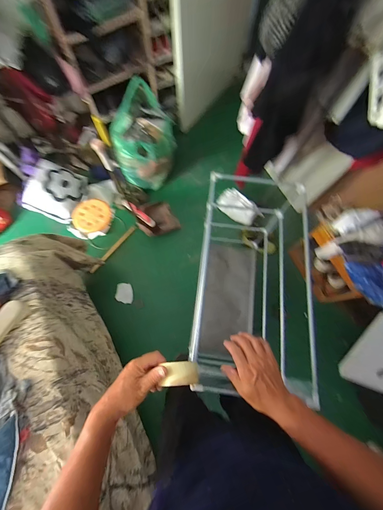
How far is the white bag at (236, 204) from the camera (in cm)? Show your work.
Opposite edges: (220, 194), (255, 220)
Physical size ~ 31.1 cm
Apparent size = sqrt((255 - 220)**2 + (220 - 194)**2) = 44 px
Focal length ~ 210 px
Distance = focal length * physical size / apparent size = 210 * 31.1 / 44 = 148.4 cm
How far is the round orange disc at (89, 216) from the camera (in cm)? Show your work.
Opposite edges: (71, 216), (112, 216)
Physical size ~ 26.7 cm
Apparent size = 112 - 71 = 41 px
Distance = focal length * physical size / apparent size = 210 * 26.7 / 41 = 136.8 cm
